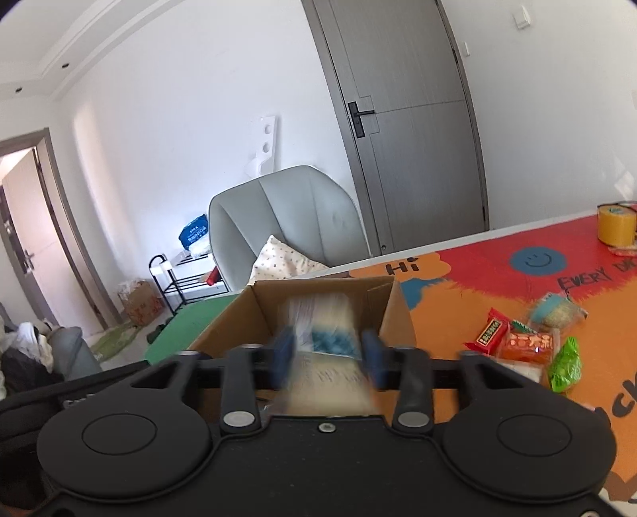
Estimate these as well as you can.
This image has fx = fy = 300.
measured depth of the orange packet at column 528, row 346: 214 mm
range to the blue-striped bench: Blue-striped bench not visible
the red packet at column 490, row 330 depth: 253 mm
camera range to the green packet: 169 mm
